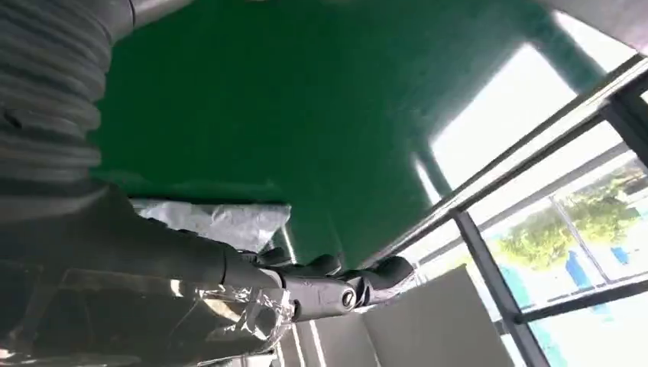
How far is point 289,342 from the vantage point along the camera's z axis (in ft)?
7.61

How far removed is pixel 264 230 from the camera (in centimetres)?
49.1

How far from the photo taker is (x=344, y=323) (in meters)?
2.55

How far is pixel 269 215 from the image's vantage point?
0.47m
